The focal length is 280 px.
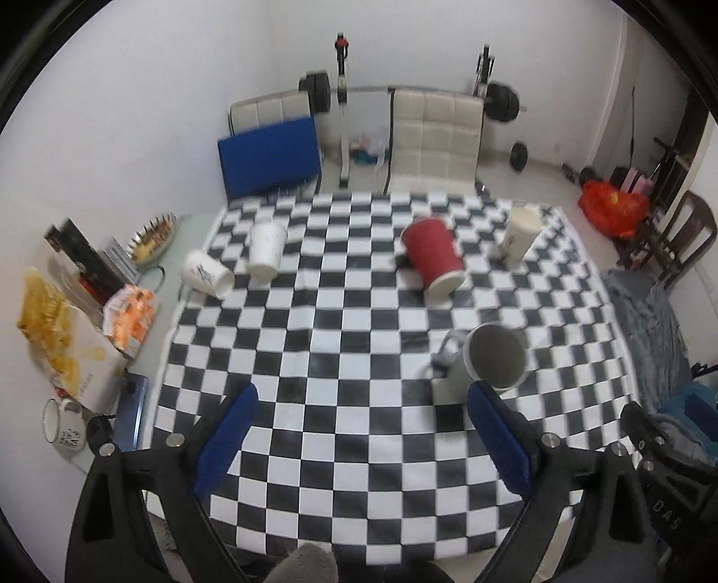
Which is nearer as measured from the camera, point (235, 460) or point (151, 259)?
point (235, 460)

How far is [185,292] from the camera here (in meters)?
0.460

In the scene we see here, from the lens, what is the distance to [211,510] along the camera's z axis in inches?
10.13

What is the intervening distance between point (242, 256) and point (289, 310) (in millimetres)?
174

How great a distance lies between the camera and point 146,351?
15.54 inches

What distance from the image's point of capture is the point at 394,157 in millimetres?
1072

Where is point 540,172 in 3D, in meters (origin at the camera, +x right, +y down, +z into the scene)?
(1.742, -1.280, 2.027)

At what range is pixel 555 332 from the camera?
0.385 m

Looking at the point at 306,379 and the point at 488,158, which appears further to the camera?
the point at 488,158

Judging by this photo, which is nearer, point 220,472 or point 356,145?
point 220,472

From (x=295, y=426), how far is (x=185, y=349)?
235 mm

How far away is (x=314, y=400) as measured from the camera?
0.351 m

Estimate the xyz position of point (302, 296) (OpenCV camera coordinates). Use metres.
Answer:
(-0.095, -0.014, 0.444)

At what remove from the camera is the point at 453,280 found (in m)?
0.397

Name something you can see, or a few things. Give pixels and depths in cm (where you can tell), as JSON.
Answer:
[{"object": "cream paper cup", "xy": [518, 236], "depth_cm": 42.4}, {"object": "phone", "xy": [133, 413]}, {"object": "dish", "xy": [151, 233], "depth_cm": 55.6}, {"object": "red ribbed paper cup", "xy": [433, 254], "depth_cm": 39.9}, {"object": "small mug", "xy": [63, 428]}]

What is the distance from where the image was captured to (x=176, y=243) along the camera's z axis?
0.547 m

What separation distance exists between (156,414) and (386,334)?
0.400 m

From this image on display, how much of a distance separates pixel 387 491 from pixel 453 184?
3.875 feet
